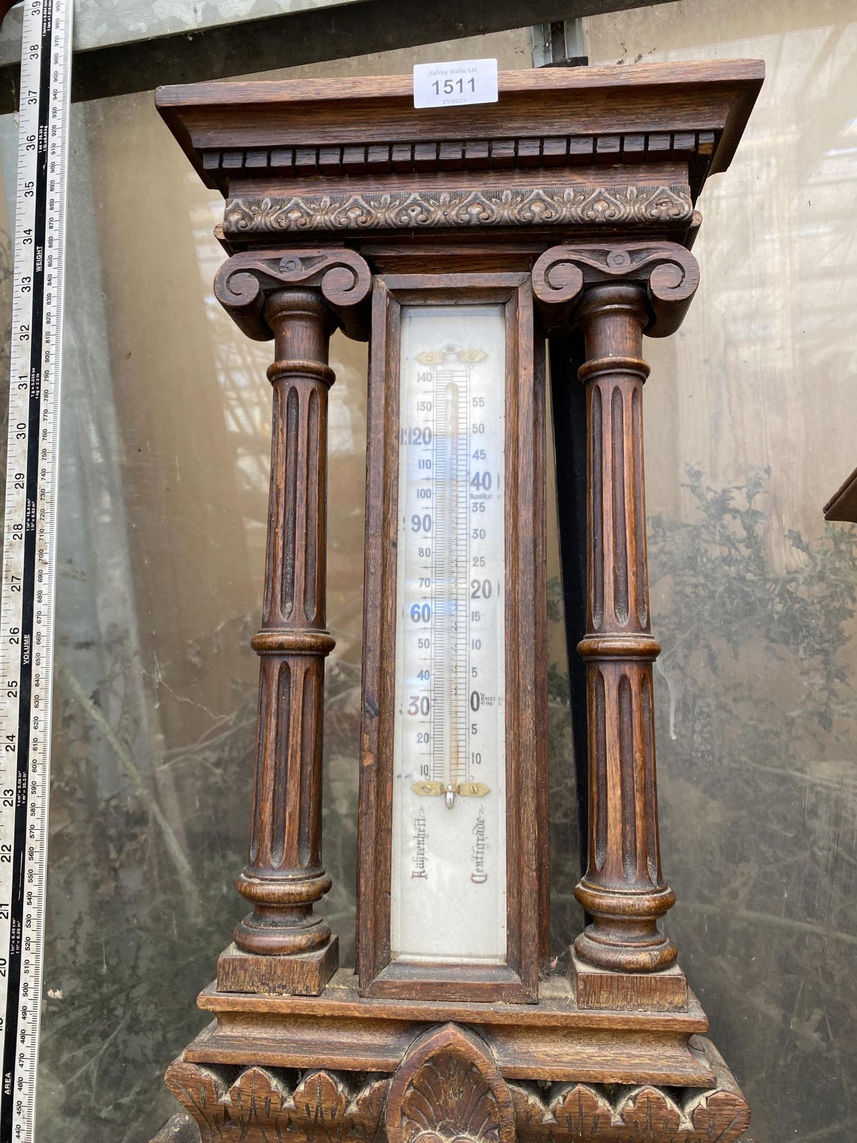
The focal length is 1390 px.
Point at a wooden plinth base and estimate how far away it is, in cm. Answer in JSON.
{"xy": [500, 1024], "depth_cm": 64.9}
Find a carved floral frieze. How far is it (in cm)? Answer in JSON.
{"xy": [459, 207], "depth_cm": 70.2}
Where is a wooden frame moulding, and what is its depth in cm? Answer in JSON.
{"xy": [516, 656], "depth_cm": 68.2}
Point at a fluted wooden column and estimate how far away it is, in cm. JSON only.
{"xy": [619, 615], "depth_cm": 67.9}
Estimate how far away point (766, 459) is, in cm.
93.2
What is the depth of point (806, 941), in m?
0.880
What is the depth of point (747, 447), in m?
0.935
